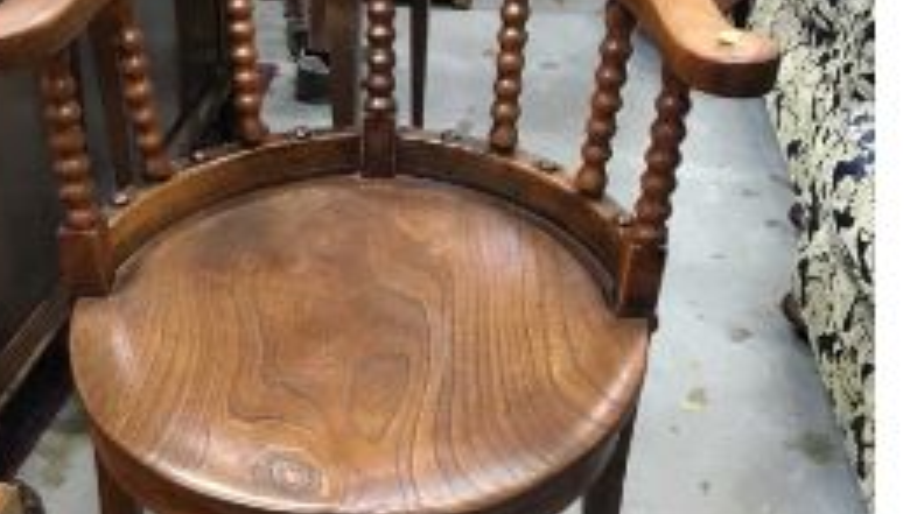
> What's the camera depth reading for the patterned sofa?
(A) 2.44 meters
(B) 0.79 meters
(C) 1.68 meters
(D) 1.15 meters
C
